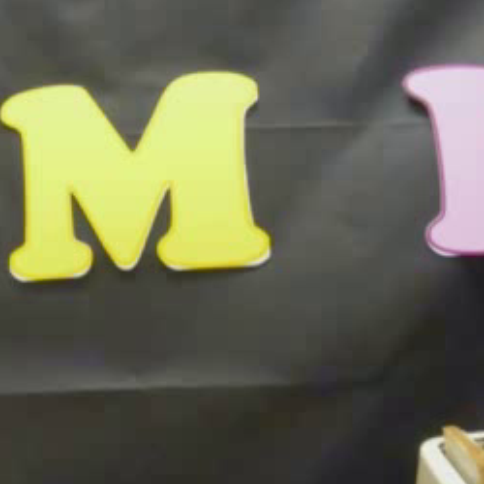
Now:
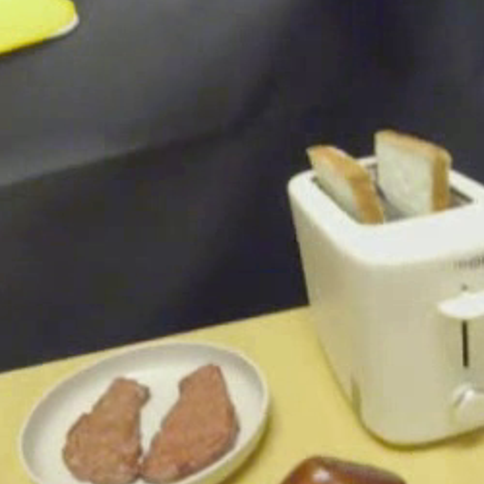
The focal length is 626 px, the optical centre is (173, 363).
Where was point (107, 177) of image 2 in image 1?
[265, 393]
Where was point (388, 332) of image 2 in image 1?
out of view
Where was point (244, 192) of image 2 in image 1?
[369, 427]
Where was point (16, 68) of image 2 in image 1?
[209, 285]
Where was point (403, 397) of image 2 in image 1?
out of view
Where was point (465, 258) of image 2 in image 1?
out of view
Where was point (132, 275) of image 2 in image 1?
[262, 474]
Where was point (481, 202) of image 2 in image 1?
out of view
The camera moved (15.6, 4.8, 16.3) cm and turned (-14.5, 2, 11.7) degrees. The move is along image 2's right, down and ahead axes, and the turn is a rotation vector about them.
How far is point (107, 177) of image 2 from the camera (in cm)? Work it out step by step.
In image 1: (265, 393)
Lens distortion: too large to triangulate
Depth by eye ≈ 67.3 cm
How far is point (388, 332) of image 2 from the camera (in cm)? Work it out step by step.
In image 1: out of view, so can't triangulate
Depth by eye ≈ 35.1 cm
